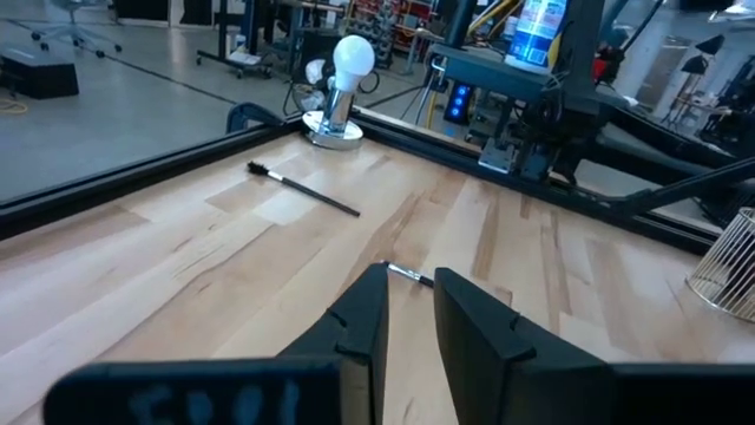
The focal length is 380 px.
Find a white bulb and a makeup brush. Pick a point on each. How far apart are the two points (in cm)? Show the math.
White bulb: at (352, 53), depth ≈ 52.9 cm
Makeup brush: at (257, 169), depth ≈ 44.8 cm
Offset across the image ≈ 20.0 cm
Depth offset = 52.9 − 44.8 = 8.1 cm
Total distance = √(offset across the image² + depth offset²) = √(20.0² + 8.1²) = 21.6 cm
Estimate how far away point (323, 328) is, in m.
0.068
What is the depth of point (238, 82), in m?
3.759
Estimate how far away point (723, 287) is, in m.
0.424
